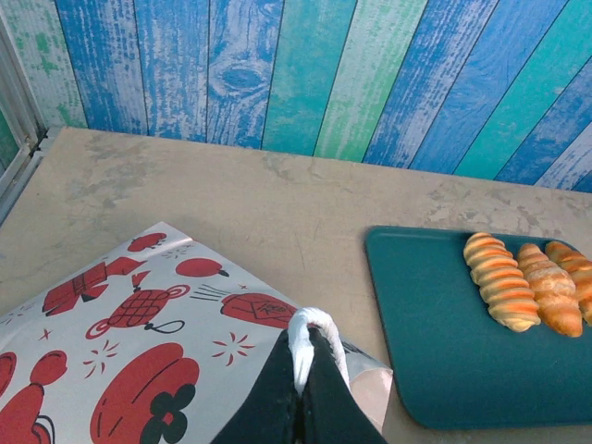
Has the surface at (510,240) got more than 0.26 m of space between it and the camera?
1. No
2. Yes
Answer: 2
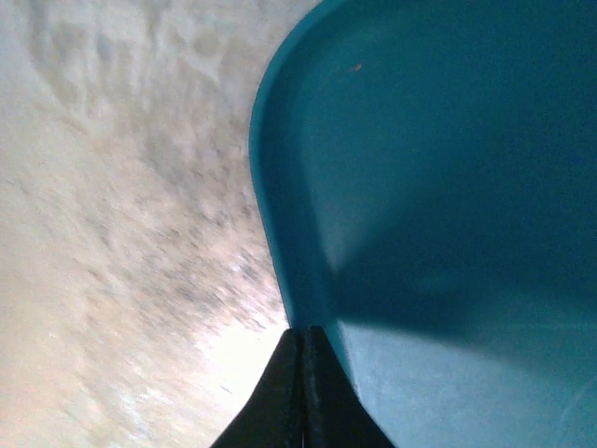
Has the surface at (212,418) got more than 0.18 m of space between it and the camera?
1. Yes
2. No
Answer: 2
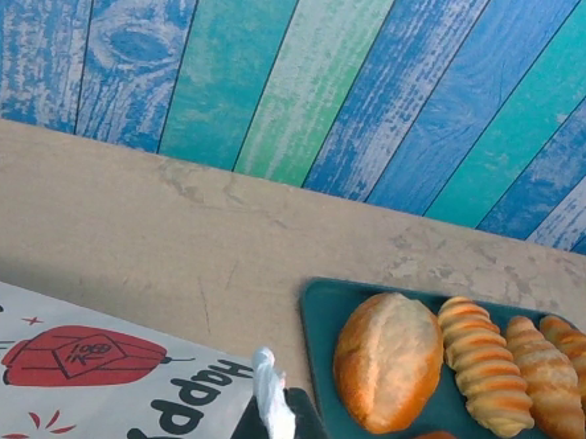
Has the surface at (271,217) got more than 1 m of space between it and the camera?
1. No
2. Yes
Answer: 1
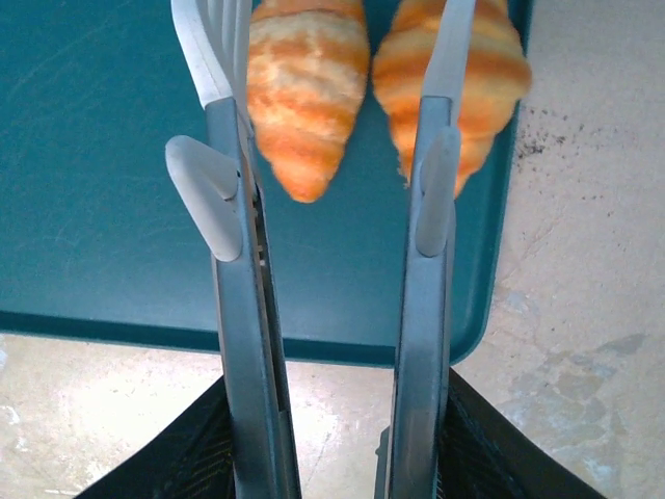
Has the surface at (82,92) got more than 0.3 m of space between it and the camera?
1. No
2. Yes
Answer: 1
